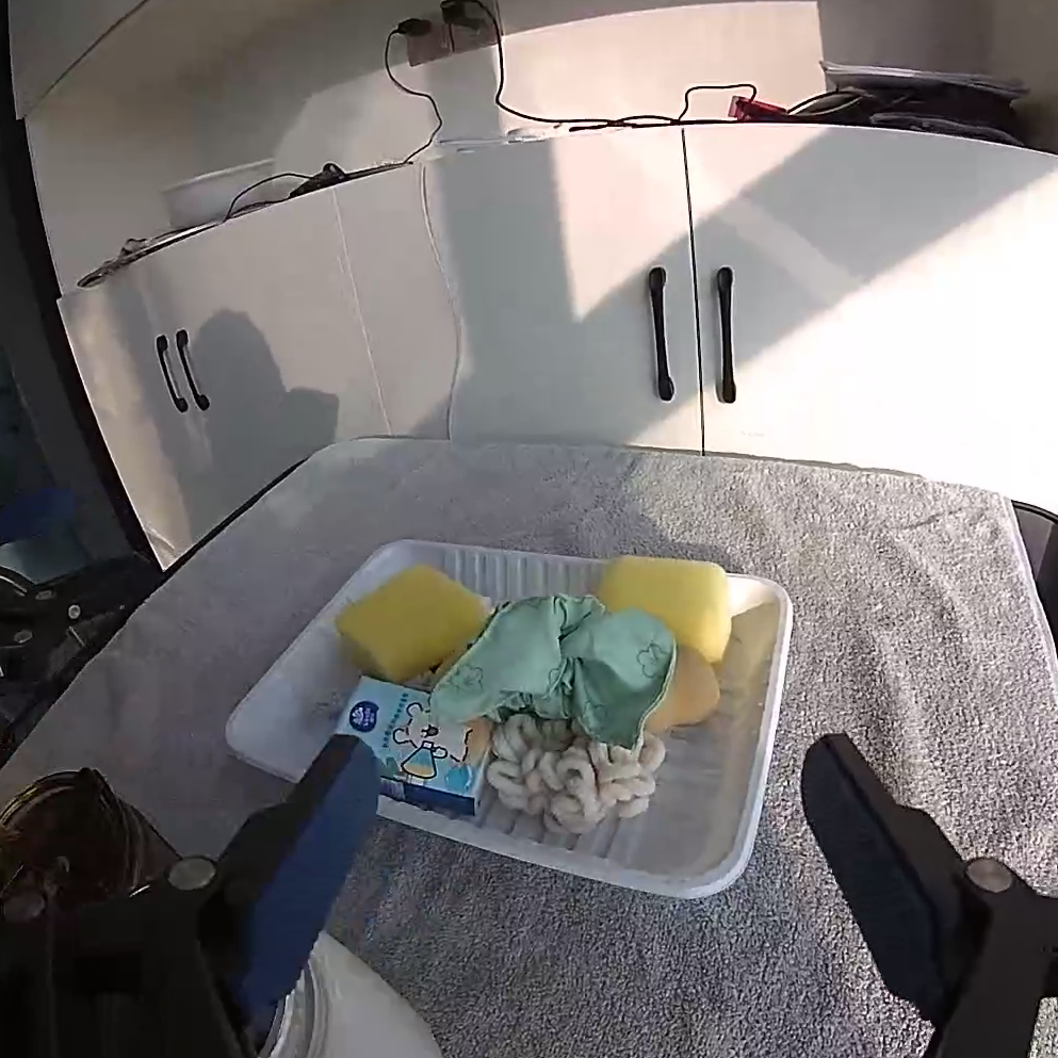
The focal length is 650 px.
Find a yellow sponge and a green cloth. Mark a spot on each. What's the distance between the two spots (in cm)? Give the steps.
Yellow sponge: at (682, 591), depth ~ 32.5 cm
Green cloth: at (558, 658), depth ~ 26.7 cm
Offset across the image ~ 6.5 cm
Depth offset = 32.5 - 26.7 = 5.8 cm
Total distance = sqrt(offset across the image**2 + depth offset**2) = sqrt(6.5**2 + 5.8**2) = 8.7 cm
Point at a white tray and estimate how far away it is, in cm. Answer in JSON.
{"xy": [688, 846], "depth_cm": 26.4}
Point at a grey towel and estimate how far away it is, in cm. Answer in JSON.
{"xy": [640, 1053], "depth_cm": 19.4}
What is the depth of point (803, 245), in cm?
49.4
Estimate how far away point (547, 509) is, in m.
0.514
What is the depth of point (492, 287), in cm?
61.5
